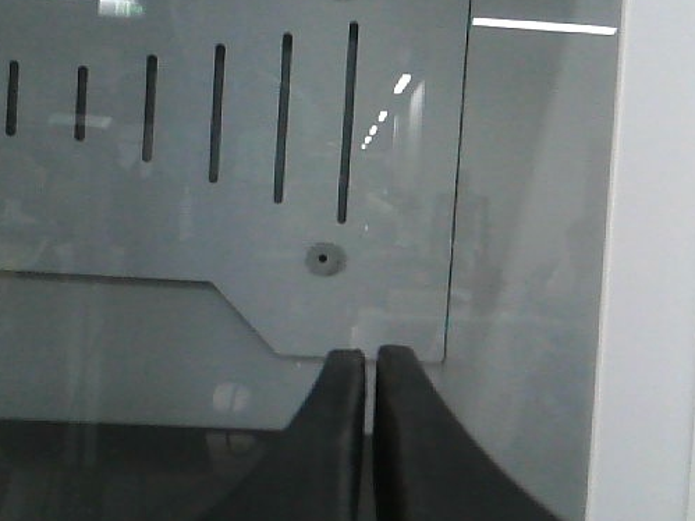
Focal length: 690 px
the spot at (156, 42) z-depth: 101cm.
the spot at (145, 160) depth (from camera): 101cm.
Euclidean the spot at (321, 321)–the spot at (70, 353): 38cm.
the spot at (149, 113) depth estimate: 101cm.
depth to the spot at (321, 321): 104cm.
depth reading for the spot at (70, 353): 105cm.
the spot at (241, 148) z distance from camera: 102cm.
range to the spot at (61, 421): 106cm.
